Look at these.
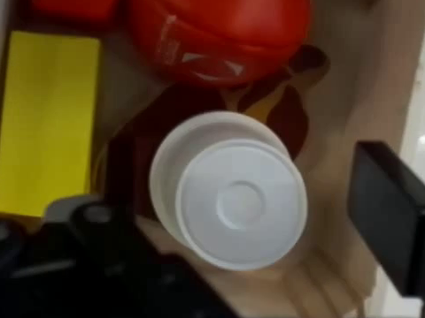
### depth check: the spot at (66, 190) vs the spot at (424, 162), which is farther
spot at (424, 162)

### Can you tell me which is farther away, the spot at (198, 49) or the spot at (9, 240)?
spot at (198, 49)

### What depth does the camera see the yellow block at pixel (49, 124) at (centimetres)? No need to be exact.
21

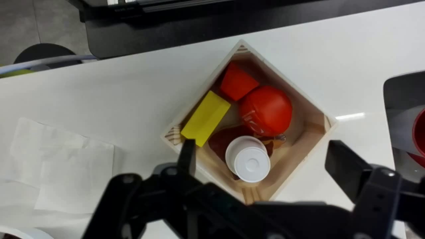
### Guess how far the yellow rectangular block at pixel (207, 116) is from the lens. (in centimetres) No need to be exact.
28

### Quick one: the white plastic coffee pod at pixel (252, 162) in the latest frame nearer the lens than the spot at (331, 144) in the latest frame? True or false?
false

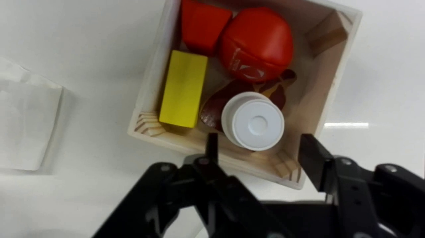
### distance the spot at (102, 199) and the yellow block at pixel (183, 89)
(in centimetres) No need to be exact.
14

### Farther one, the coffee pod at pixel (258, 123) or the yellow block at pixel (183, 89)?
yellow block

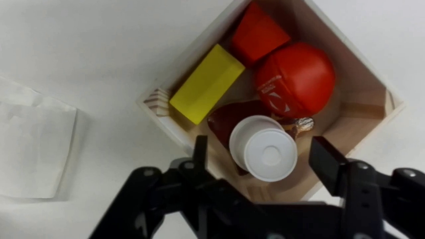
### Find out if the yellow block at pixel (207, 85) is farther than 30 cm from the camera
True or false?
false

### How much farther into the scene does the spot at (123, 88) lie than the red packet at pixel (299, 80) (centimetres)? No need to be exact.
5

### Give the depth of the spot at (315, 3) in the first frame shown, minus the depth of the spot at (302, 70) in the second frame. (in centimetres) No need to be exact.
-6

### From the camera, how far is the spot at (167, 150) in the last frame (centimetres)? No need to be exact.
23

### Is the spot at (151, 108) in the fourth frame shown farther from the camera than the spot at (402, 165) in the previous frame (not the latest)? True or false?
false

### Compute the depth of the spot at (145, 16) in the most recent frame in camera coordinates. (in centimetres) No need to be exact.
22

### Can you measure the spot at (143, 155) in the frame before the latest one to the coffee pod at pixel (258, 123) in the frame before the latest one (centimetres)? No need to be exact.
12

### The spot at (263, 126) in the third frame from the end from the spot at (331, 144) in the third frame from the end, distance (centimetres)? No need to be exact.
11

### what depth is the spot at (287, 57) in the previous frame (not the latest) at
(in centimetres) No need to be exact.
18

